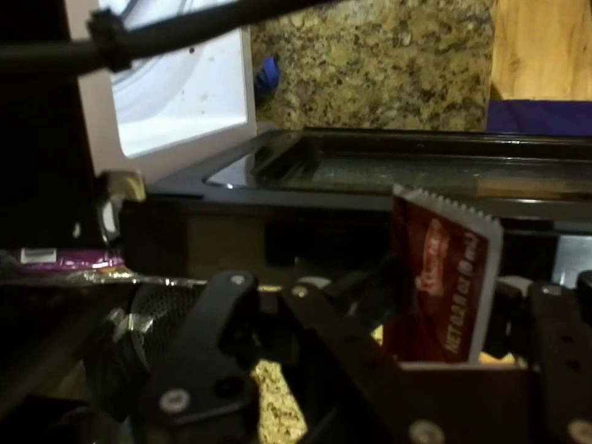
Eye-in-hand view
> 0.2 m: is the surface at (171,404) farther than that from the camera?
no
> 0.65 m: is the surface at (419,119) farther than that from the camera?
no
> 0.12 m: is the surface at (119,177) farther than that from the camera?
yes
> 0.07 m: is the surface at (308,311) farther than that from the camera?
yes
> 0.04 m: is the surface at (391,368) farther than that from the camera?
yes
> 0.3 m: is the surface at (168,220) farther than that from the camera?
no
